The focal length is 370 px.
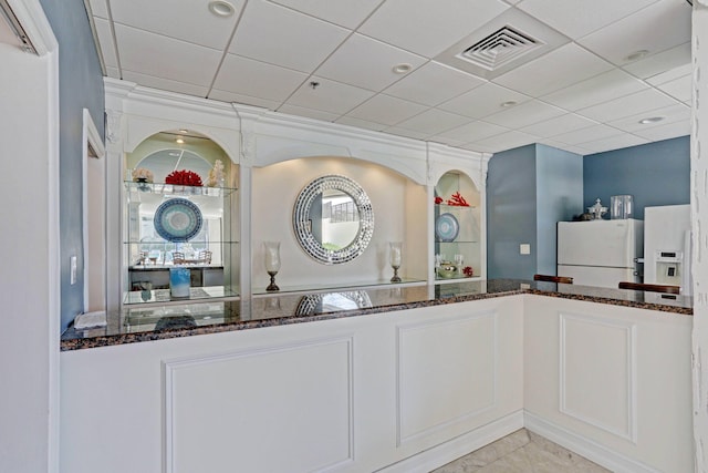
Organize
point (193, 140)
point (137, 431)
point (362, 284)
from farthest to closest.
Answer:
1. point (362, 284)
2. point (193, 140)
3. point (137, 431)

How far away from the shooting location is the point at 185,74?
2574 millimetres

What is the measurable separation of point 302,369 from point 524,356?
166 centimetres

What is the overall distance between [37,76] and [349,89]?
2.02m

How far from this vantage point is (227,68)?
2469mm

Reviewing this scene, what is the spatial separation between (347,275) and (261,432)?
8.52 ft

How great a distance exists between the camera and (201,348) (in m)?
1.47

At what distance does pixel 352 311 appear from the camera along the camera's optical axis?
5.85 ft

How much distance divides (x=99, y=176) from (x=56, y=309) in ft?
5.97

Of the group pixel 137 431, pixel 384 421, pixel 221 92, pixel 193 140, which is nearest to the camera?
pixel 137 431

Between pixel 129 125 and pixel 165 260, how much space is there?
1149mm

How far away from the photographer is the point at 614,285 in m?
4.11

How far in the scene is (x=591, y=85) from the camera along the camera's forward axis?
272 centimetres

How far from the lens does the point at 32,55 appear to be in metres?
1.11

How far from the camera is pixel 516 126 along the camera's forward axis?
3.74m

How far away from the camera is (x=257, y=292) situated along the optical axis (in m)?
3.40

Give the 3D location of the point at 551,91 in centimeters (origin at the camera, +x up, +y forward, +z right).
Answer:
(110, 283, 150)

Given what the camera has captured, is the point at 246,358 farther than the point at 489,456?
No

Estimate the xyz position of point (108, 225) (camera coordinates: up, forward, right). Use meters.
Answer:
(0.08, 2.69, -1.77)

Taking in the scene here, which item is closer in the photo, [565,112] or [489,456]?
[489,456]

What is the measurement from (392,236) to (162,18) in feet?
10.5

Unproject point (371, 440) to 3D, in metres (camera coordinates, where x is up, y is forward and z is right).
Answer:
(-1.03, 1.89, 0.09)
